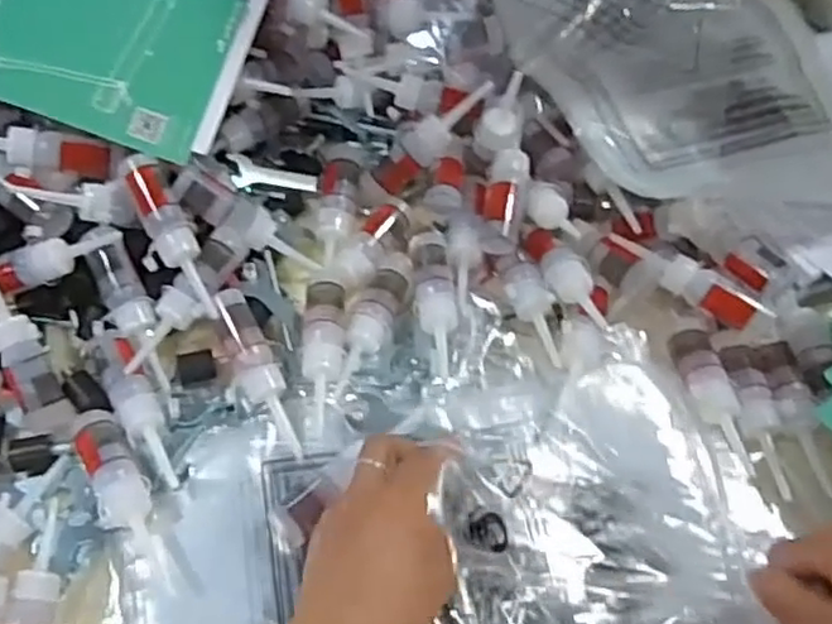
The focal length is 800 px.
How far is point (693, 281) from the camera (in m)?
0.502
